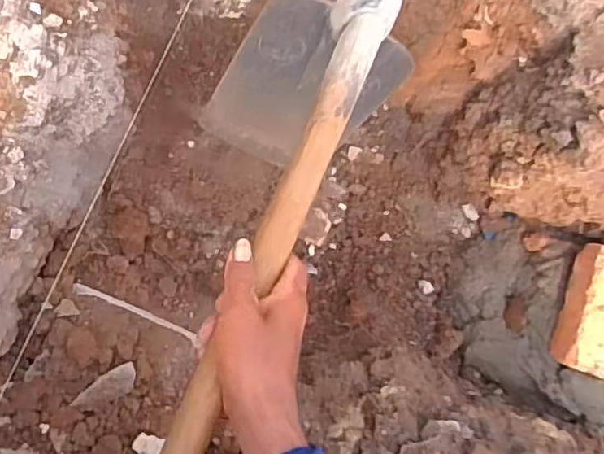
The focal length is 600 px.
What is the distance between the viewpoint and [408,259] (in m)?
0.967

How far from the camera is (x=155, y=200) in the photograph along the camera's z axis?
0.793 metres

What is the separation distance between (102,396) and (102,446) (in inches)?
2.14

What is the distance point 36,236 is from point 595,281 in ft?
2.324

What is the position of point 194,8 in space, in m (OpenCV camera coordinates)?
(-0.167, -0.335, 0.880)

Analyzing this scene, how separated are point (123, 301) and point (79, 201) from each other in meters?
0.159

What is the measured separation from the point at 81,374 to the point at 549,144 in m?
0.622

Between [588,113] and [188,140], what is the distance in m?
0.526

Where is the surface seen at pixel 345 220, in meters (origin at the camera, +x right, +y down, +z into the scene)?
(0.062, -0.013, 0.975)

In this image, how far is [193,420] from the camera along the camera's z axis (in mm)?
474

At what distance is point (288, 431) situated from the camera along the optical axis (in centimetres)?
43.8

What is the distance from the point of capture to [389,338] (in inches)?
35.32

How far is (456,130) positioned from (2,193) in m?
0.631

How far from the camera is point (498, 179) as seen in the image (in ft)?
2.802

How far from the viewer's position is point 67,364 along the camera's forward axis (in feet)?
2.178

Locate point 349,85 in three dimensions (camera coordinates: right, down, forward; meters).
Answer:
(0.039, -0.130, 0.554)

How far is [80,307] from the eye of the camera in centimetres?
70.6

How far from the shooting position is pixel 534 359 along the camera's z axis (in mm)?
891
